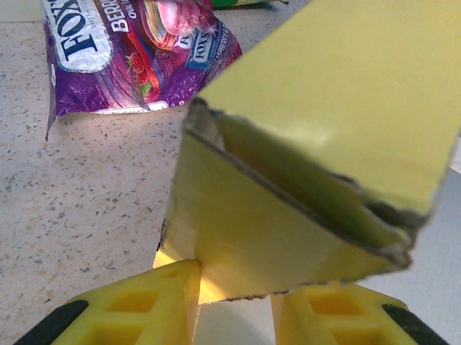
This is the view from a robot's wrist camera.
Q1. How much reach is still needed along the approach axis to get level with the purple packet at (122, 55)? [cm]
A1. 12.5

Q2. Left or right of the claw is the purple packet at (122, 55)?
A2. left

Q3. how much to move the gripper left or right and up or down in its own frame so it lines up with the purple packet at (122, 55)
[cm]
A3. 7.3 left / 5.8 up

